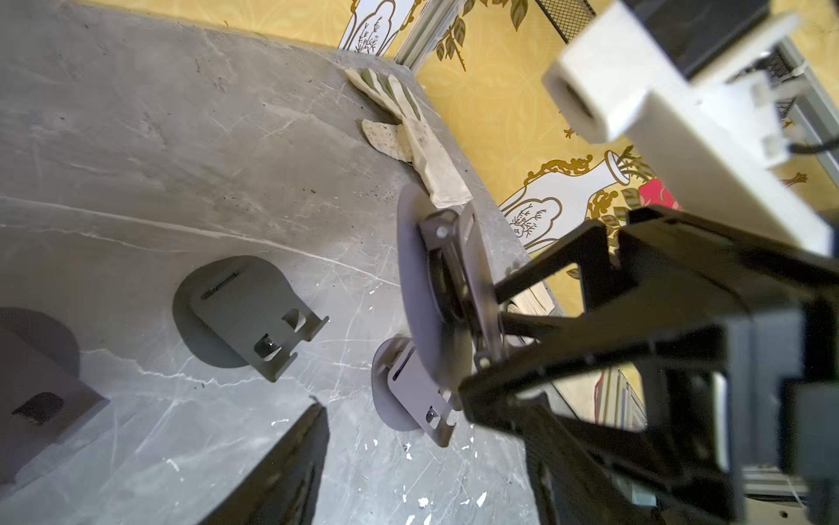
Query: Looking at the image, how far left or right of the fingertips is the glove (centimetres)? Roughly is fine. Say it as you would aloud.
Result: left: two centimetres
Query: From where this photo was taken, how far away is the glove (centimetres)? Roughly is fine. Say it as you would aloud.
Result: forty-four centimetres
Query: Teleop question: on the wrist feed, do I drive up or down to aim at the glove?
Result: up
